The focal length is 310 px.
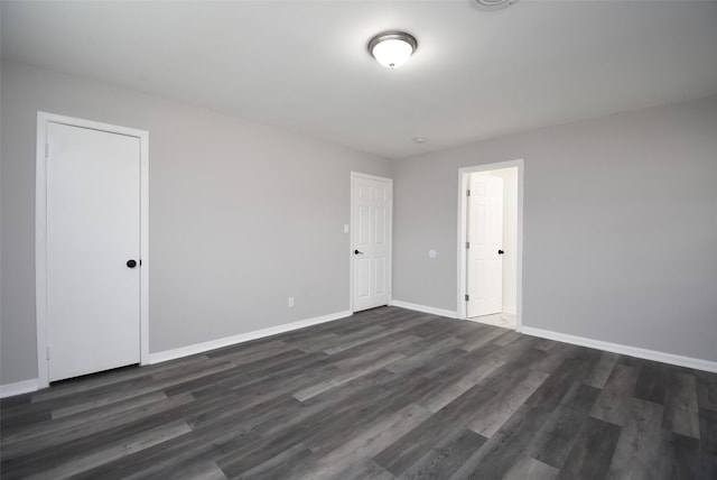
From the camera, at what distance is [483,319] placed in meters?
4.73

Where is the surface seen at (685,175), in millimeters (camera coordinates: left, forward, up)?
(-3203, 3078, 632)

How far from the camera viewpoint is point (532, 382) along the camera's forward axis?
2707mm

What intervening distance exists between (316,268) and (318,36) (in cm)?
295

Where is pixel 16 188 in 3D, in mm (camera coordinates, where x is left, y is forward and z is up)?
(2669, 2447, 398)

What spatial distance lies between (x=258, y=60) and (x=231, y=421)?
8.67 ft

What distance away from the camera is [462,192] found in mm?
4672

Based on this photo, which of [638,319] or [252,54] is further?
[638,319]

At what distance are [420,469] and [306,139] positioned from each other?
3826 millimetres

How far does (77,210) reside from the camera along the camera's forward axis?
2.70 m

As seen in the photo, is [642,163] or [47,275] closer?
[47,275]

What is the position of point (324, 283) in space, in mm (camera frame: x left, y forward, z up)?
(496, 4555, -626)

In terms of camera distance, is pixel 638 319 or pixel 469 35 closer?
pixel 469 35

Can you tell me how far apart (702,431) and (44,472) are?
394cm

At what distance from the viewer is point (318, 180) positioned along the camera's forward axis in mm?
4465

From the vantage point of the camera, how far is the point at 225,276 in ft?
11.6

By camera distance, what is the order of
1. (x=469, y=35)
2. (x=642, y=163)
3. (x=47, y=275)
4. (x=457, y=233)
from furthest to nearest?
(x=457, y=233) > (x=642, y=163) > (x=47, y=275) > (x=469, y=35)

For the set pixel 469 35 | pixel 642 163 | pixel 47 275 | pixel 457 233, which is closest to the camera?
pixel 469 35

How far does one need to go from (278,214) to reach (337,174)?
1.21m

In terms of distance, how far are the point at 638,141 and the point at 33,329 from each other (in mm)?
5884

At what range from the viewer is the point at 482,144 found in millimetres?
4453

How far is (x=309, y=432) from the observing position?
2.02 meters

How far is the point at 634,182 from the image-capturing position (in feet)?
10.9
